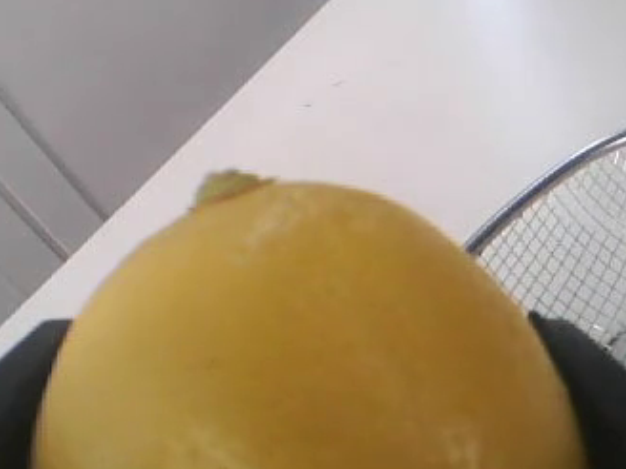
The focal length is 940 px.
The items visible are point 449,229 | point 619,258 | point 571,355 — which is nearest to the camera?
point 571,355

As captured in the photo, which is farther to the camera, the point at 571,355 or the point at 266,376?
the point at 571,355

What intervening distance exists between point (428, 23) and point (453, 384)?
1.812 feet

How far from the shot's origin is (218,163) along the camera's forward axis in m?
0.61

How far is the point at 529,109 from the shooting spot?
1.702ft

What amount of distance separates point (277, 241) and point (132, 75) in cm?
102.2

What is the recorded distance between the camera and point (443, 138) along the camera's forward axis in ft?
1.75

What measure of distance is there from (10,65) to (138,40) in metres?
0.16

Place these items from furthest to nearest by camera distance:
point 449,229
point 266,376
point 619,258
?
point 449,229, point 619,258, point 266,376

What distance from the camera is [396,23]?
2.062 feet

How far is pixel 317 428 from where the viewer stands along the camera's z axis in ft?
0.27

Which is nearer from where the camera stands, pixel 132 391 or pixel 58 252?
pixel 132 391

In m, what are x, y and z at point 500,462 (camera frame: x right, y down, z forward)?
(0.016, 0.020, 0.085)

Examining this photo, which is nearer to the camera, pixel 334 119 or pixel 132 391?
pixel 132 391

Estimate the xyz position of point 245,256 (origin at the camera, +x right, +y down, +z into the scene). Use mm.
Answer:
(-7, 2, 91)

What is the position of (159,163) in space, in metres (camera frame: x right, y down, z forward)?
(-0.190, -0.088, 1.151)

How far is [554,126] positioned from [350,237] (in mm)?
432

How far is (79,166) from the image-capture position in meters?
1.07

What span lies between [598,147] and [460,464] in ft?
1.13

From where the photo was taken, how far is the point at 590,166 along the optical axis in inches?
15.98

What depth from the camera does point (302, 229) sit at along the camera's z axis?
0.309ft

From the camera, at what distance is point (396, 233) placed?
96 mm
